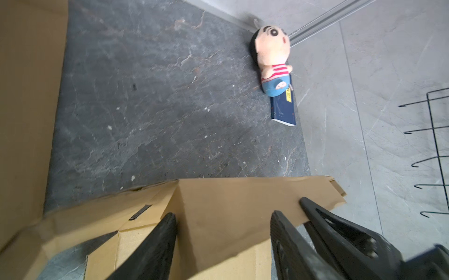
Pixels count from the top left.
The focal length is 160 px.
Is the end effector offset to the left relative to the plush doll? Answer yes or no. Yes.
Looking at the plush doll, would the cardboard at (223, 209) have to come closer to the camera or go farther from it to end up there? Farther.
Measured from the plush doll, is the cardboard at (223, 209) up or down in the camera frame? Down.
